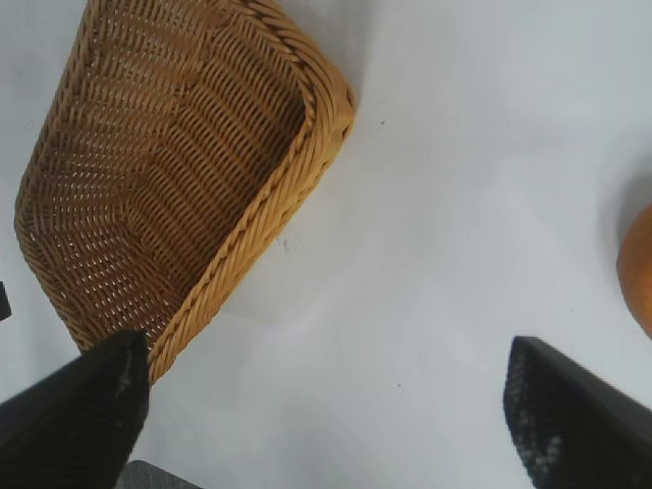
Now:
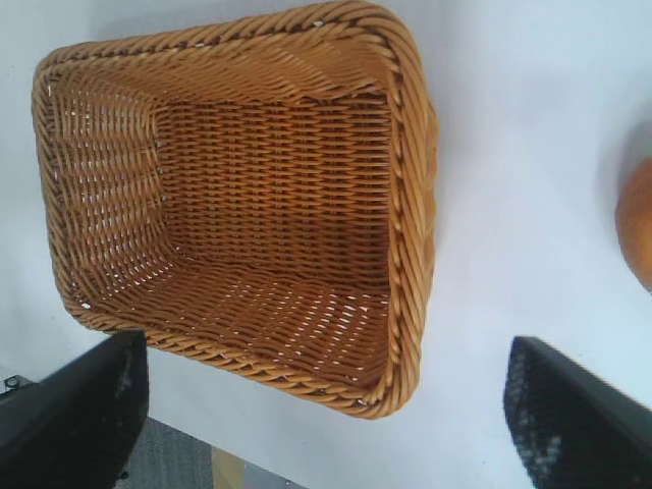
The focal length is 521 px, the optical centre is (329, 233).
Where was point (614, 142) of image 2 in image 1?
[613, 192]
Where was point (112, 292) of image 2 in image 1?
hidden
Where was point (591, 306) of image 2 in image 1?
[596, 355]
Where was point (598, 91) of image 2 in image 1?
[596, 142]
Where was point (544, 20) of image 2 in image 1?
[541, 75]
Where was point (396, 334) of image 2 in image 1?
moved
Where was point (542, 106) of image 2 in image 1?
[541, 156]
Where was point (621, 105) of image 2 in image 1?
[619, 156]
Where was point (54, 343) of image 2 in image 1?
hidden
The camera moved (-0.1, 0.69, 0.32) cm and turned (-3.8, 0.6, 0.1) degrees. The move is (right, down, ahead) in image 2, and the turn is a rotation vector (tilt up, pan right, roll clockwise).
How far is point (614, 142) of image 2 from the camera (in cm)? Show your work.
Match in image 1: (613, 192)
Lens distortion: small
With the camera's turn undone = (613, 192) rotated by (3.8, -0.6, -0.1) degrees = (608, 157)
Shift in y = 157 − 142 = 15 px
Pixels from centre = 157 − 233 = -76 px
Depth = (focal length × move down − pixels from centre × move ahead) / shift = (521 × 0.69 − (-76) × 0.32) / 15 = (359.49 − (-24.32)) / 15 = 383.81 / 15 = 25.6 cm
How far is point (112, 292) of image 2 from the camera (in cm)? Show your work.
Match in image 1: hidden, so can't triangulate
Estimated depth ≈ 39.6 cm
